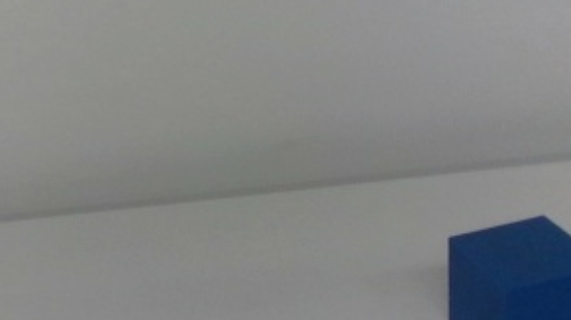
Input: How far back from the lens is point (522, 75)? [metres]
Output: 0.642 metres
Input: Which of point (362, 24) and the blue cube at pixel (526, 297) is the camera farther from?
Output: point (362, 24)
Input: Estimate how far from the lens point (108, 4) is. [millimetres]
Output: 582 millimetres
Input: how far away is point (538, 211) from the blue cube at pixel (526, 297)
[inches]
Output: 6.8 inches
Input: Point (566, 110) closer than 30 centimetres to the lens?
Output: no
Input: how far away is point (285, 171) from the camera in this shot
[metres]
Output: 0.649 metres
